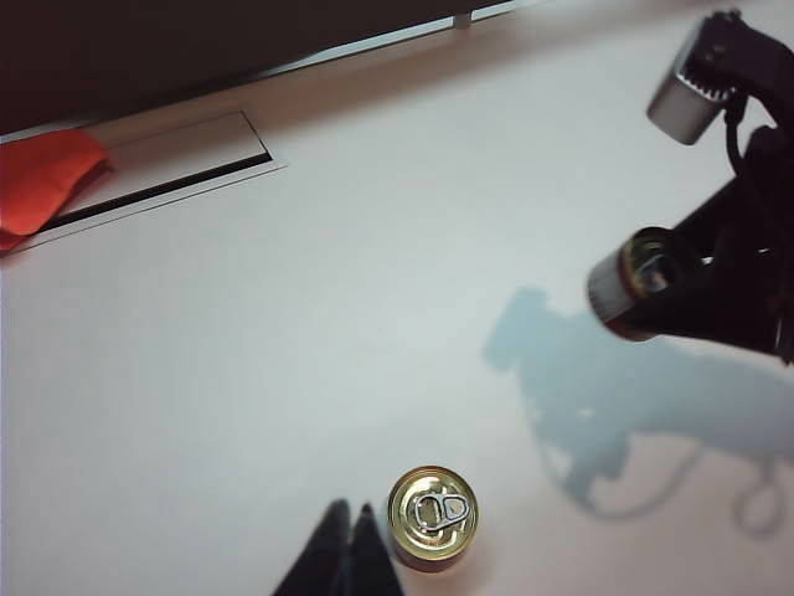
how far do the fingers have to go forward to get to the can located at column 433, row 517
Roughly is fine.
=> Close to 6 in.
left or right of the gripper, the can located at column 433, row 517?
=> Right, as far as I can tell.
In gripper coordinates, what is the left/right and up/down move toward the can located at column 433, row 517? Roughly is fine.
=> Move the gripper 1 in to the right and 7 in down.
